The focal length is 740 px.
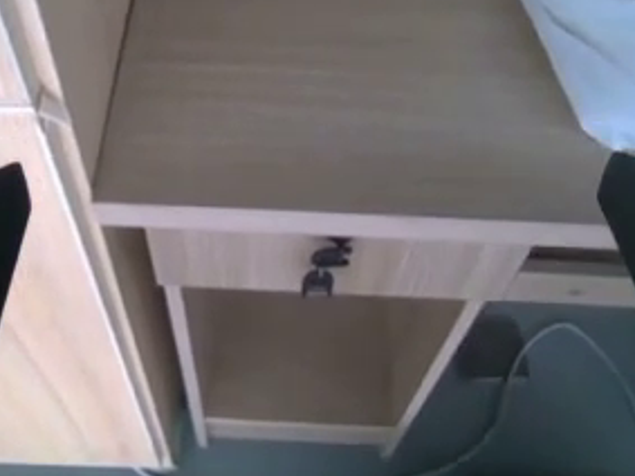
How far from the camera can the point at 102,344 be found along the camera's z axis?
643 millimetres

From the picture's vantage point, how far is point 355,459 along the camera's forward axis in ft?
3.643

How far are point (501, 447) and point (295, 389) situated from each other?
1.081 feet

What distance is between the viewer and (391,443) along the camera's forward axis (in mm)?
1048

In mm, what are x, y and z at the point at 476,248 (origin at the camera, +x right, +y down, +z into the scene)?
(112, 7, 550)

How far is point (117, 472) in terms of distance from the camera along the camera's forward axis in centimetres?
107.1

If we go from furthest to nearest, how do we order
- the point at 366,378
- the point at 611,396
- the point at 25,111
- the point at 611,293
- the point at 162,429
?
1. the point at 611,396
2. the point at 366,378
3. the point at 162,429
4. the point at 611,293
5. the point at 25,111

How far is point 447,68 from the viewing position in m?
0.572

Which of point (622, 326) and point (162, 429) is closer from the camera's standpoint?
point (162, 429)

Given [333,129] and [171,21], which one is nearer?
[333,129]

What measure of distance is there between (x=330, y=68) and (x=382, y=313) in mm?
597

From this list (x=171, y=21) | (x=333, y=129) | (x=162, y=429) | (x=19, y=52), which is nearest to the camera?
(x=19, y=52)

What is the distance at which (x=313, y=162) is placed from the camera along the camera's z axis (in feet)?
1.682

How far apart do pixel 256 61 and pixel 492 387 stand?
78.3 centimetres

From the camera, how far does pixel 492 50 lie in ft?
1.924

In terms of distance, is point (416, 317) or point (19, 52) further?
point (416, 317)

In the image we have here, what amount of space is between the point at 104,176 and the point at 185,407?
0.628 metres

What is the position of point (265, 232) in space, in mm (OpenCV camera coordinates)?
(-36, -4, 506)

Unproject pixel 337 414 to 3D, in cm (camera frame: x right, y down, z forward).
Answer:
(2.3, 23.8, 102.6)

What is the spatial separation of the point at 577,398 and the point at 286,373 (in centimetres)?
46.1

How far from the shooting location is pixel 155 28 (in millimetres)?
569

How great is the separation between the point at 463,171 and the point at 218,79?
188 millimetres

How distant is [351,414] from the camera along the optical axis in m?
1.028
